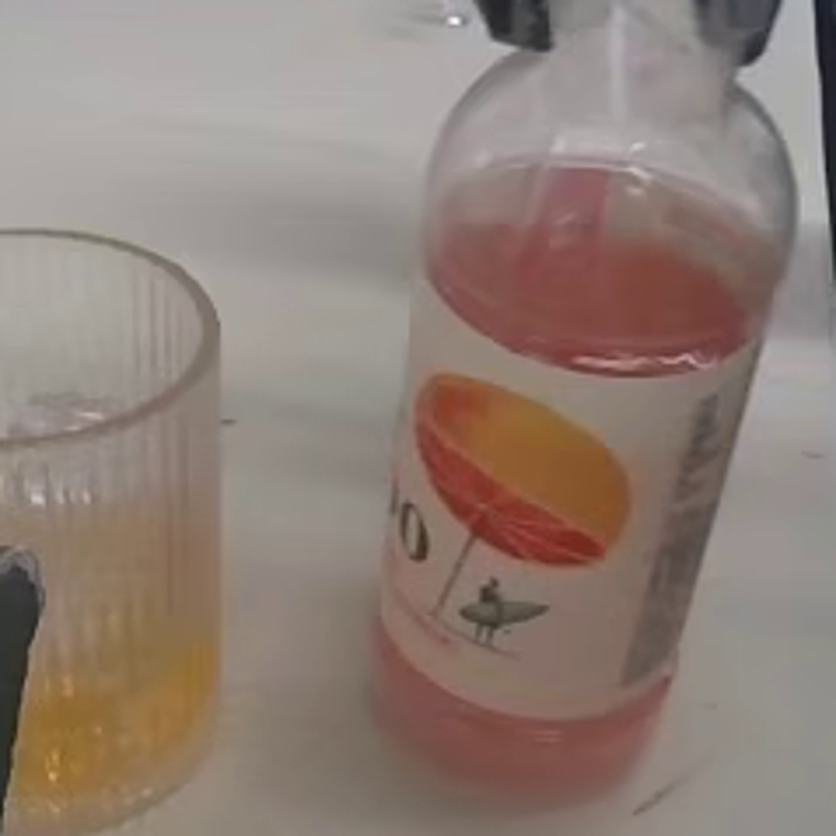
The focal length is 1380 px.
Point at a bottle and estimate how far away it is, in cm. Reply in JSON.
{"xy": [610, 187], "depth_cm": 20.6}
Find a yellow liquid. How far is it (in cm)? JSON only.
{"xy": [113, 743], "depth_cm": 25.8}
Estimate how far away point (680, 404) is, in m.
0.217
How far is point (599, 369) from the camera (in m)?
0.211
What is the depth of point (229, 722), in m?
0.285
